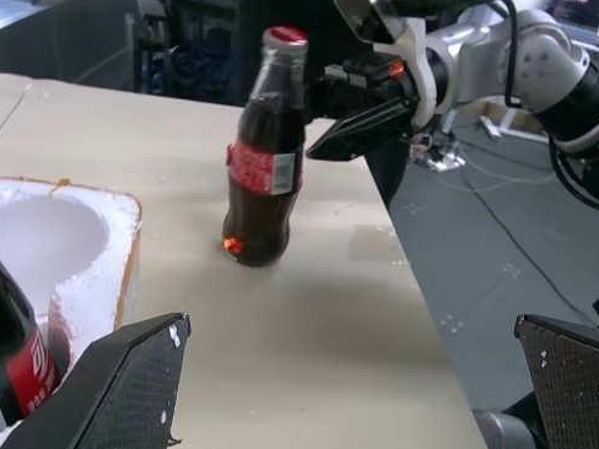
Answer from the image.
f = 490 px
In the real world, how long is the bottle at x=266, y=152? Use inches. Reply in plain English. -> In real life, the bottle at x=266, y=152 is about 6.9 in long.
Does the width of the bottle at x=266, y=152 exceed 1 in? True or false? -> True
